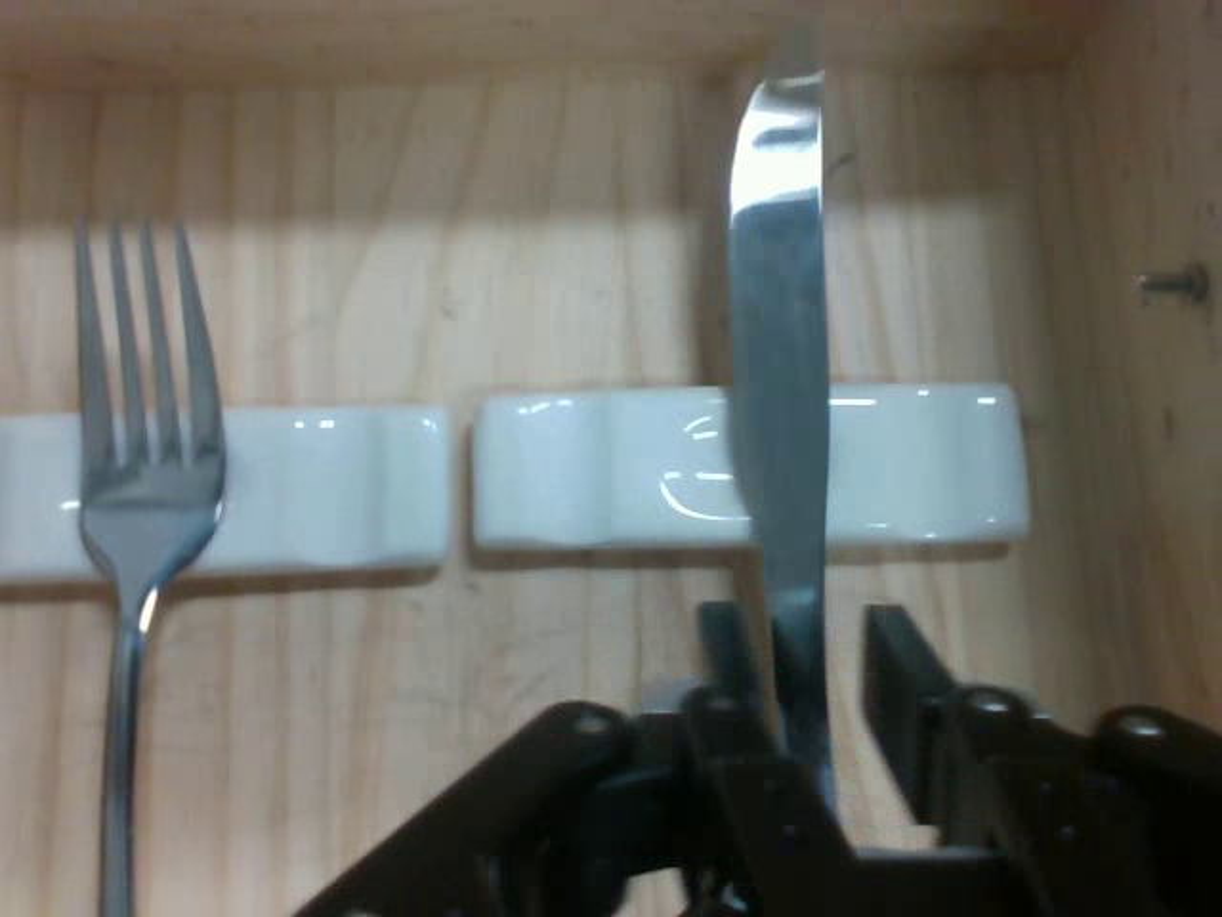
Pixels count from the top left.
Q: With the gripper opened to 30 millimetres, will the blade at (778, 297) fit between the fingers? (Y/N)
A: Y.
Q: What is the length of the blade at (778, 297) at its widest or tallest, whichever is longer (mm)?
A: The actual length of the blade at (778, 297) is close to 144 millimetres.
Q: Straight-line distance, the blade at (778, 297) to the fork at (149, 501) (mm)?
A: The Euclidean distance from the blade at (778, 297) to the fork at (149, 501) measures 135 millimetres.
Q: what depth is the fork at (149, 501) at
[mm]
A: Seen from the camera, the fork at (149, 501) lies at a depth of 229 millimetres.
